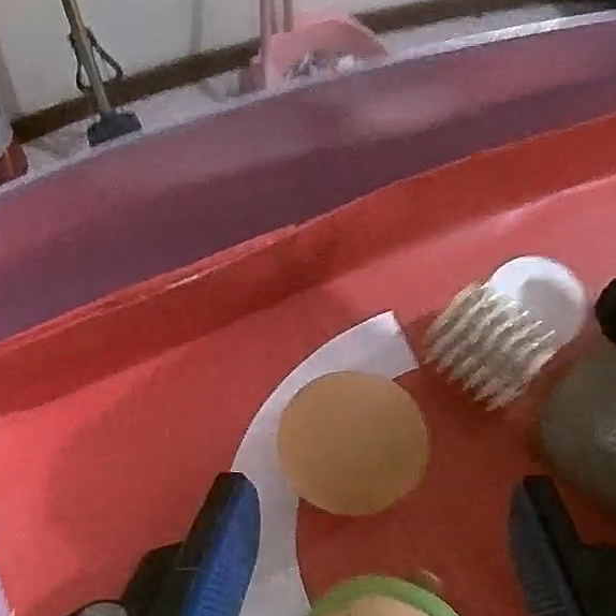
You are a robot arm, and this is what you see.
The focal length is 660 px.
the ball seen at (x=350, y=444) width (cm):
4
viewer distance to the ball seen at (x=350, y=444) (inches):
6
